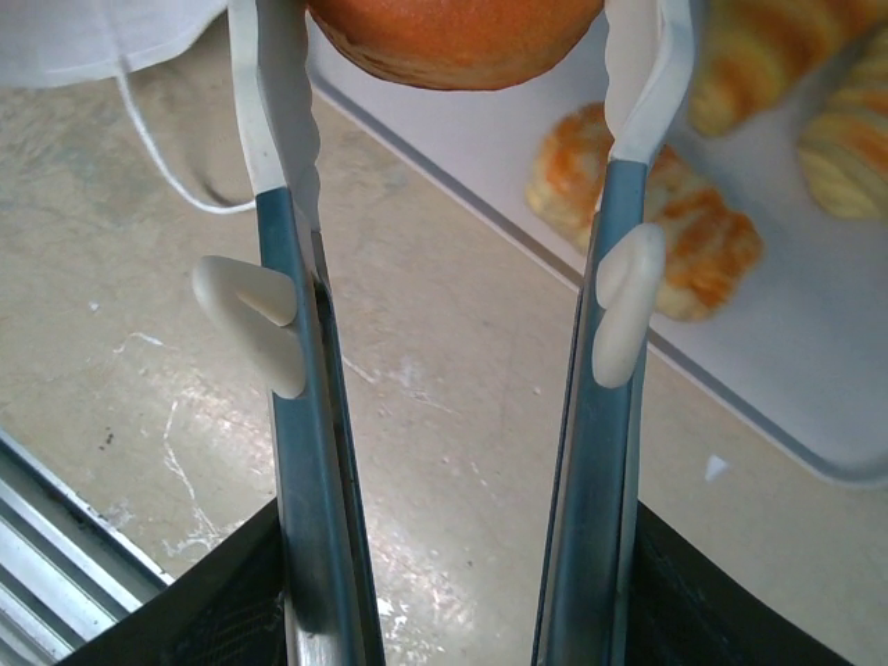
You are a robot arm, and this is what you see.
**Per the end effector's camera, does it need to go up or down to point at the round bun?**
up

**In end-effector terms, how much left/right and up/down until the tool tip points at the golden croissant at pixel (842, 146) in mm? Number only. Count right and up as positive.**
[+173, +34]

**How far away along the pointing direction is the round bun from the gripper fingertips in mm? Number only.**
64

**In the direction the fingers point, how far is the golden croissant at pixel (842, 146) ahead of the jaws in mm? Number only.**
183

